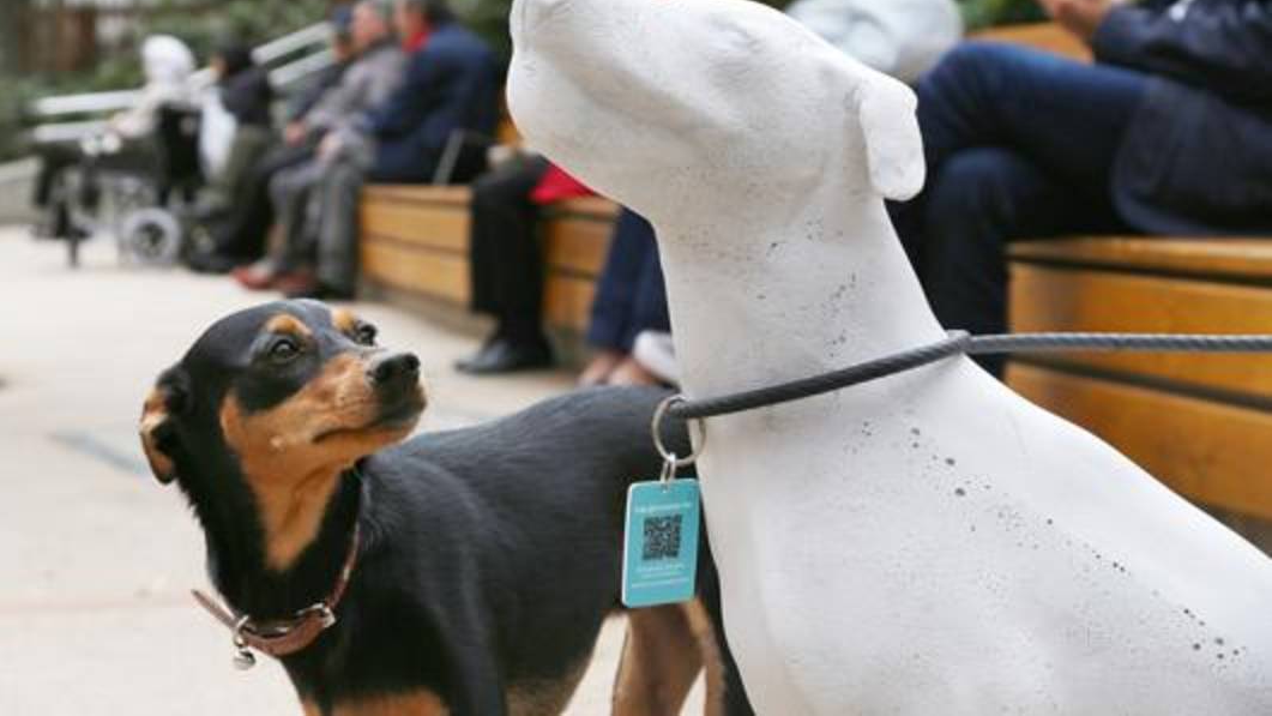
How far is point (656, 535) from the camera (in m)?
2.34
